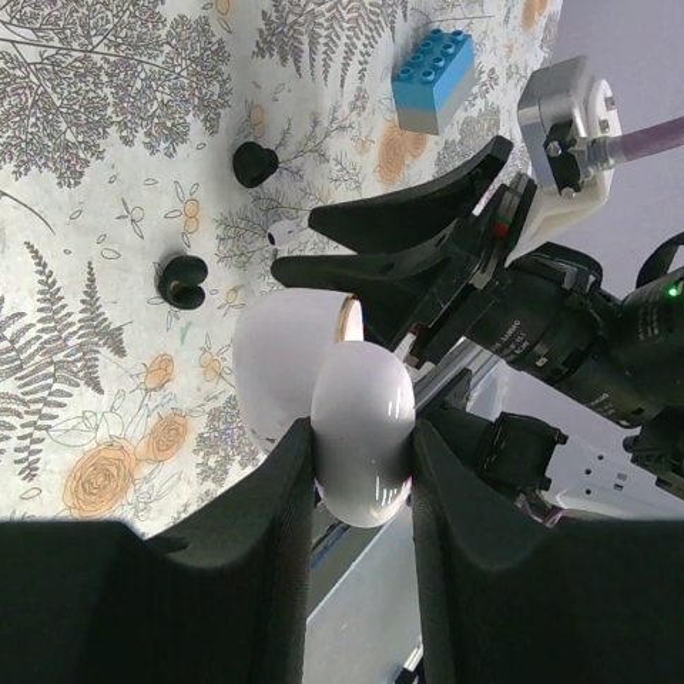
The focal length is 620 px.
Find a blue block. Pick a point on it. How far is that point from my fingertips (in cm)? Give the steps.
Where the fingertips would meet: at (367, 425), depth ≈ 14.9 cm
Blue block: at (438, 64), depth ≈ 40.6 cm
Ahead = object depth - fingertip depth = 40.6 - 14.9 = 25.7 cm
Right of the fingertips ≈ 4.3 cm
Down from the fingertips ≈ -20.7 cm
Straight-line distance = √(ahead² + right² + down²) = √(25.7² + 4.3² + (-20.7)²) = 33.3 cm
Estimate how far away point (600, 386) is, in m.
0.30
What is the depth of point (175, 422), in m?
0.32
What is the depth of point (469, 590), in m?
0.06
